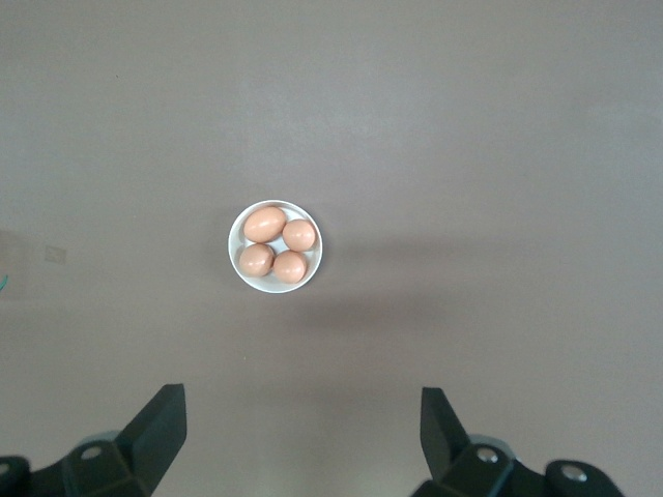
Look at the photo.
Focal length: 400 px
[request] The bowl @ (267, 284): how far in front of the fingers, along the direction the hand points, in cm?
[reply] 35.7cm
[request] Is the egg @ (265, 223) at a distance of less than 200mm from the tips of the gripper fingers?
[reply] No
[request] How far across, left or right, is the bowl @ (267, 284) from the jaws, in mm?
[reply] Left: 72mm
